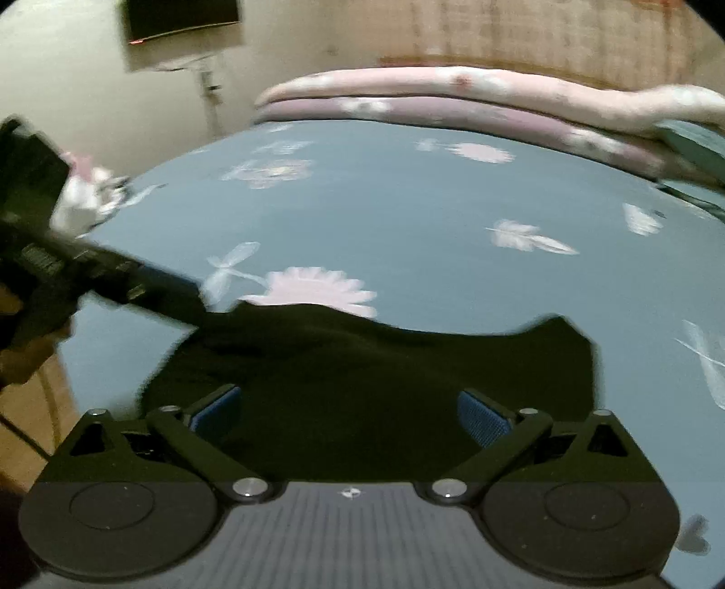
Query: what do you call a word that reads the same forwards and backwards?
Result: It's called a palindrome.
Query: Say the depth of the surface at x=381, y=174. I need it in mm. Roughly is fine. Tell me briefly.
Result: 610 millimetres or so.
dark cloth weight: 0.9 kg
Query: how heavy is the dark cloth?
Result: It weighs 0.9 kg.
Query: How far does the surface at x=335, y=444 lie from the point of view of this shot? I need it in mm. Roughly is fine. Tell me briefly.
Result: It's roughly 201 millimetres from the lens.
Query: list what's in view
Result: A bed with a floral sheet, a dark cloth, folded bedding, teal pillow-like items, a curtain, a dark screen-like panel on the wall, a white bundle, a gripper and another dark device held at the left.
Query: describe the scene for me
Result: A bed with a blue-grey floral sheet fills most of the view, with a crumpled dark cloth lying near the front edge. Folded pink and mauve bedding sits along the far side, with a patterned curtain behind it. A gripper is in the foreground and another dark device reaches in from the left.
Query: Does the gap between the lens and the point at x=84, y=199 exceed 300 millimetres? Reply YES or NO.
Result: YES
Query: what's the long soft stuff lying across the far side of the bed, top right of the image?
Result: It's folded floral bedding, one layer pink and one mauve.
